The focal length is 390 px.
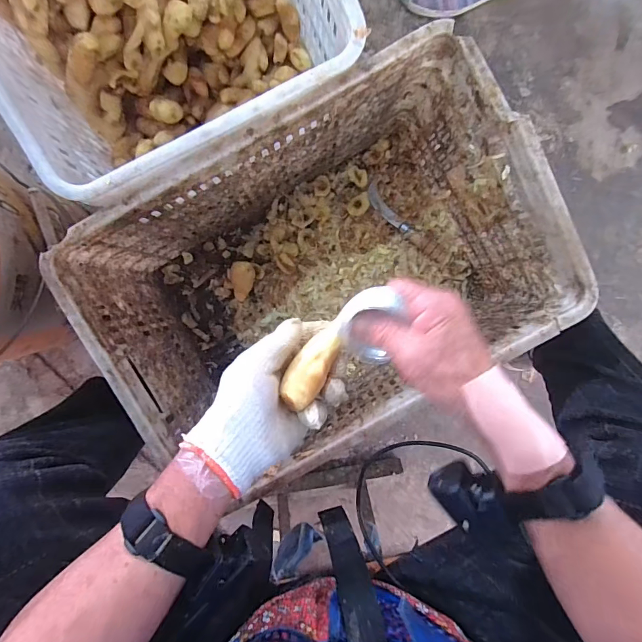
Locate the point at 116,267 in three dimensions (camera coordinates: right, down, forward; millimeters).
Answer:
(-283, -74, 541)

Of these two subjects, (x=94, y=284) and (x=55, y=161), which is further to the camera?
(x=94, y=284)

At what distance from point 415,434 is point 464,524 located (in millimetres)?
443

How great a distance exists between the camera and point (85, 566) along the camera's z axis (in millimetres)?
263

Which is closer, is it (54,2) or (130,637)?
(130,637)

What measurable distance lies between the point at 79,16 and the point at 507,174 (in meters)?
0.567

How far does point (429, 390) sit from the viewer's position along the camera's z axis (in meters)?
0.269

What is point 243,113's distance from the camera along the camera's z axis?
39.3 centimetres

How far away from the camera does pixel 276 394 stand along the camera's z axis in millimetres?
313

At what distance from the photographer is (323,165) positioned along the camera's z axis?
0.615m

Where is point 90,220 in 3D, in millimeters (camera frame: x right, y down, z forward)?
(-244, -107, 413)

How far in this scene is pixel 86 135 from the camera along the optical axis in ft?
1.782

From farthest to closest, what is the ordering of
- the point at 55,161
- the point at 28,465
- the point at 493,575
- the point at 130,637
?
the point at 55,161, the point at 493,575, the point at 28,465, the point at 130,637

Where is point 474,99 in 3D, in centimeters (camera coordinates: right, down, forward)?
(16.9, -24.4, 43.0)

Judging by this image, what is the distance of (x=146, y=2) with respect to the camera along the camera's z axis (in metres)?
0.465

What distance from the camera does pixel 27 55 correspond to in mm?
493

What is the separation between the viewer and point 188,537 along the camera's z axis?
27.4 cm

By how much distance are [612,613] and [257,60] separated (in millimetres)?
699

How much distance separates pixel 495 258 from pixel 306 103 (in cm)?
35.3

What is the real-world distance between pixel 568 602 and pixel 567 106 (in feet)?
2.476

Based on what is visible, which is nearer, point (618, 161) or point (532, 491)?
point (532, 491)

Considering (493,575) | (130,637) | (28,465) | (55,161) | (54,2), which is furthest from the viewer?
(54,2)

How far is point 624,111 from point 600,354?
51.1 cm
